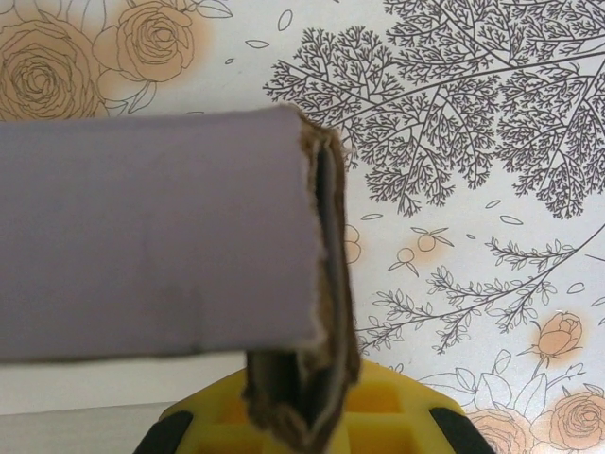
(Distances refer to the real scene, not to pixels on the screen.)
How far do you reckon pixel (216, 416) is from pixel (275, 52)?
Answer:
~4.4 inches
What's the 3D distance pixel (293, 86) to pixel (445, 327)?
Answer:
~4.2 inches
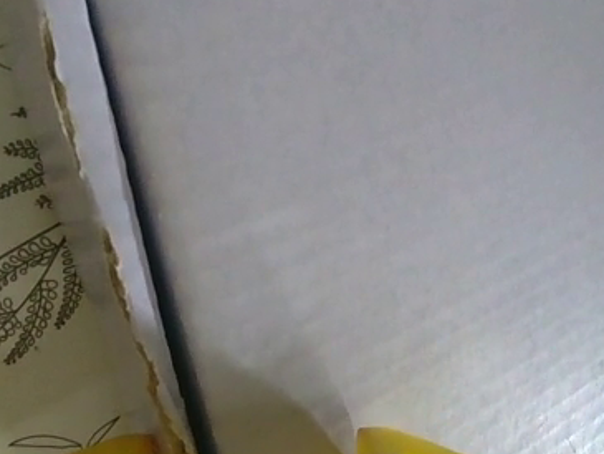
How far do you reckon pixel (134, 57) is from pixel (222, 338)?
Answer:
~1.8 inches
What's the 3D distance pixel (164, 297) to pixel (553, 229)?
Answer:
~3.6 inches
